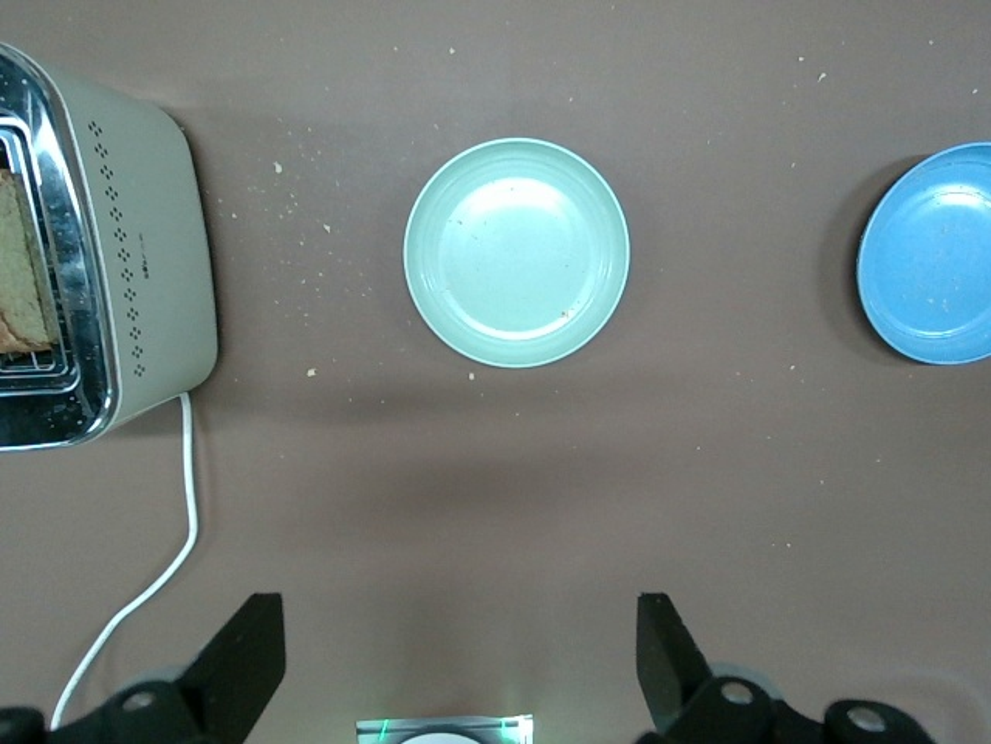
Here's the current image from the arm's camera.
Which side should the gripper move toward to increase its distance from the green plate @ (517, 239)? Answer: left
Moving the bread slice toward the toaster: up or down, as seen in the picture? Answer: up
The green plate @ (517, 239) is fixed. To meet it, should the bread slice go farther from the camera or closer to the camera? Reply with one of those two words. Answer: farther
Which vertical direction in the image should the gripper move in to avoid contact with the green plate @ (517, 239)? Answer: down
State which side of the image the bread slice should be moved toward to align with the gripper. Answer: right
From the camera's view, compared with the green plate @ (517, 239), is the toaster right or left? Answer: left
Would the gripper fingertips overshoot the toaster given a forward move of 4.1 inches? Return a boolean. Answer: false
